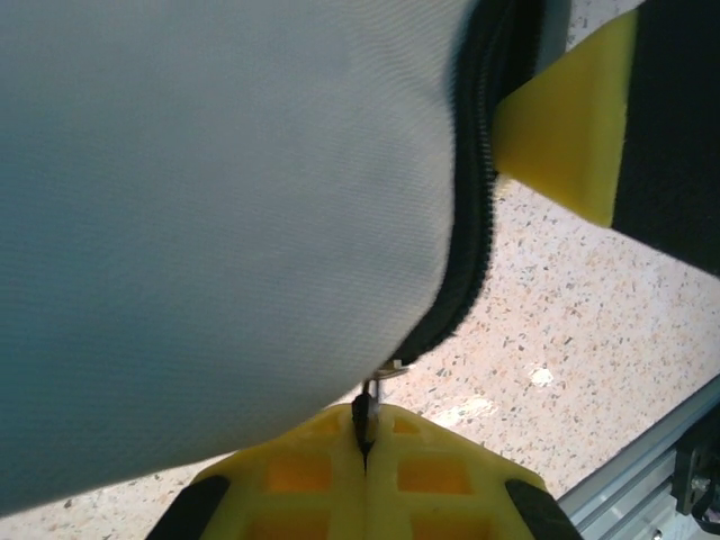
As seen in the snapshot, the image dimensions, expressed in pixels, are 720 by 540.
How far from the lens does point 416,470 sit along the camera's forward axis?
70 mm

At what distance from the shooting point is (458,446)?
0.235 ft

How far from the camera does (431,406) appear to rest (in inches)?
6.70

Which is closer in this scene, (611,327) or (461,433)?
(461,433)

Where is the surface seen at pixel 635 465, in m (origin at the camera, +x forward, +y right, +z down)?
(0.280, 0.178, 0.127)

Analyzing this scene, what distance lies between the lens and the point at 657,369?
0.865 feet

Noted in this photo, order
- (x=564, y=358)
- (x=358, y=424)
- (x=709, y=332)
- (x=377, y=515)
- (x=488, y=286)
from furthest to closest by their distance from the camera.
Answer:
1. (x=709, y=332)
2. (x=564, y=358)
3. (x=488, y=286)
4. (x=358, y=424)
5. (x=377, y=515)

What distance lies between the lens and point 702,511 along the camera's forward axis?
33.6 centimetres

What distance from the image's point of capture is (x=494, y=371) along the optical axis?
184 millimetres

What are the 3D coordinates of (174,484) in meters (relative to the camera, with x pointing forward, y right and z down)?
(0.124, -0.053, 0.061)

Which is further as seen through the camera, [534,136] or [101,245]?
[534,136]

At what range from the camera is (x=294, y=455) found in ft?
0.231

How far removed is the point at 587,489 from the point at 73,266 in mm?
290

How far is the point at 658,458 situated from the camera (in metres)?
0.297

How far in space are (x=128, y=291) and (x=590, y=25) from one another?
0.609 feet

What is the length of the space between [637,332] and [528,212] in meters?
0.124
